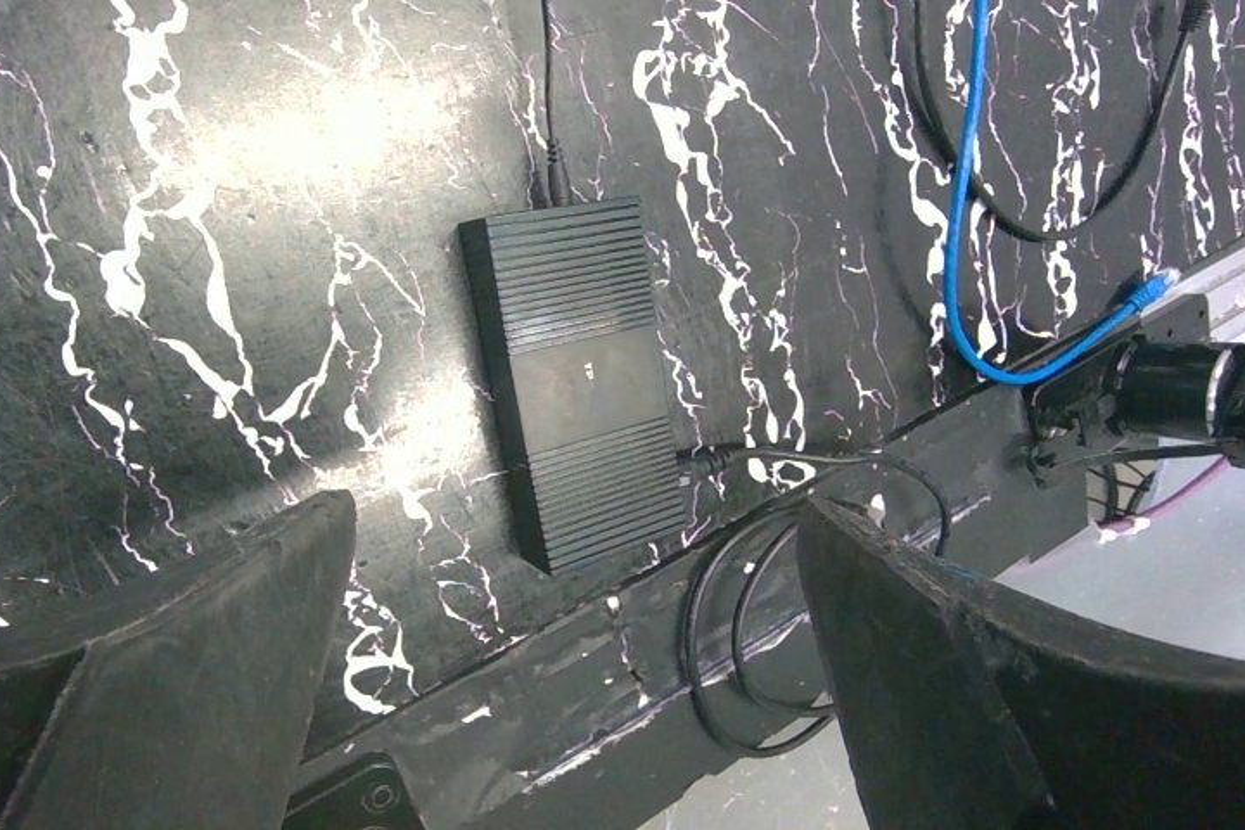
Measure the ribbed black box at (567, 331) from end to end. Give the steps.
Physical size ≈ 13.7 cm
Edge pixels: (548, 210), (603, 555)
Apparent size = √((603 − 548)² + (555 − 210)²) = 349 px
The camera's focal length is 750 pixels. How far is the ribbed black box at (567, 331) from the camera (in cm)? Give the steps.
Depth = focal length × physical size / apparent size = 750 × 13.7 / 349 = 29.4 cm
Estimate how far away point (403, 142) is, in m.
0.273
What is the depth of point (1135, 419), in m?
0.466
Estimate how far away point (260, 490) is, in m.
0.266
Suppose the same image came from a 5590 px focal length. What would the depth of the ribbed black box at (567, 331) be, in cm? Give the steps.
Depth = focal length × physical size / apparent size = 5590 × 13.7 / 349 = 219.4 cm
